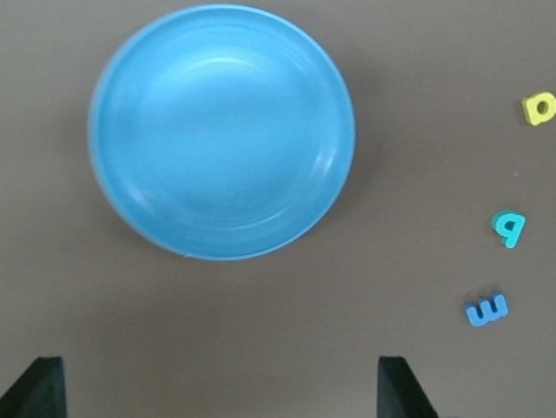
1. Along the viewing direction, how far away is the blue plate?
417 mm from the camera.
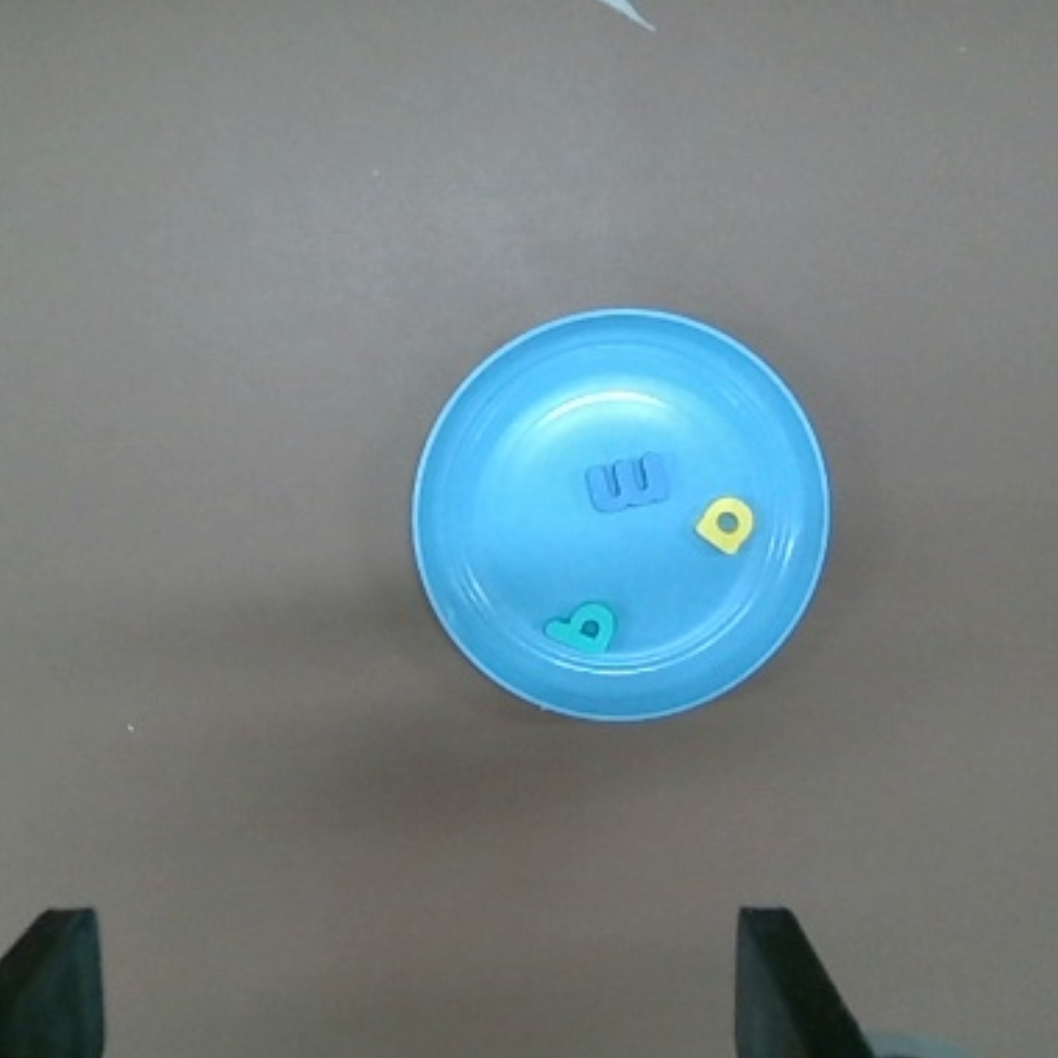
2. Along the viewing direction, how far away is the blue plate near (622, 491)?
528 mm from the camera.
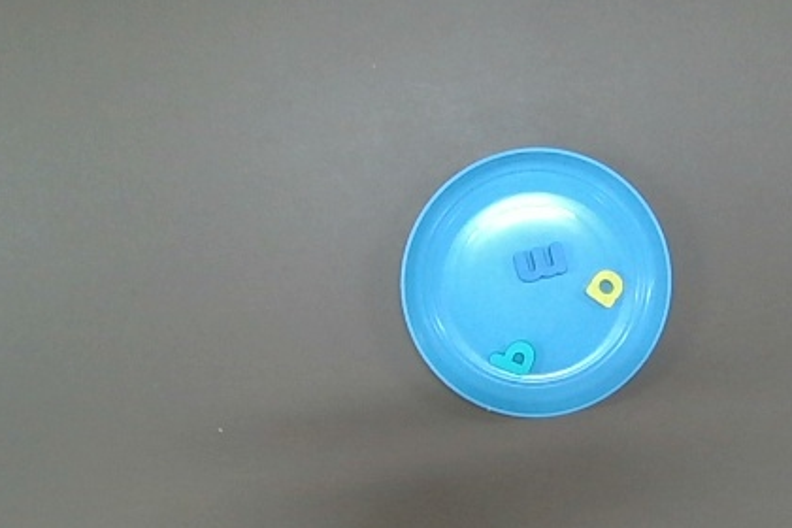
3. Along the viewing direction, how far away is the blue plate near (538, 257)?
549 mm from the camera.
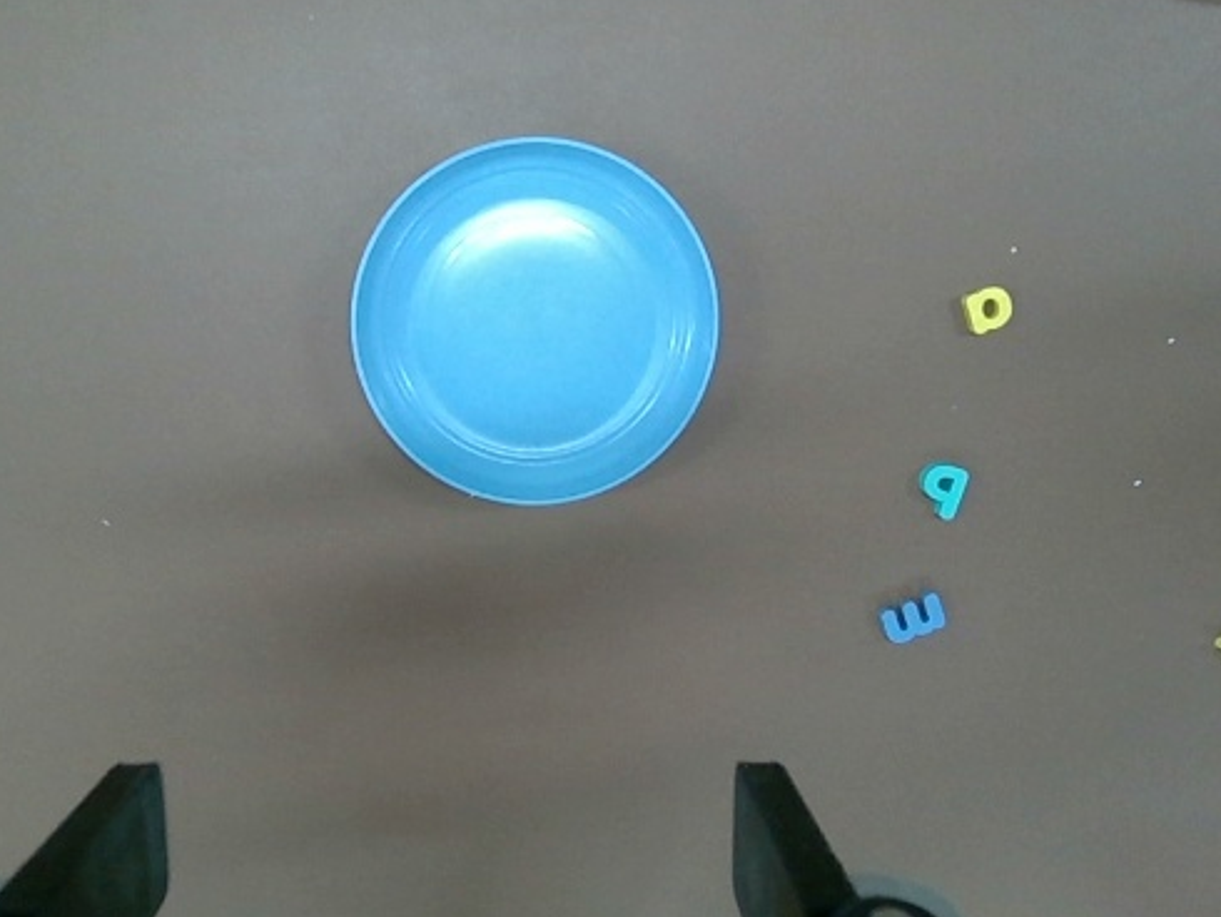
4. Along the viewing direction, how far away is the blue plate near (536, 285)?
533 mm from the camera.
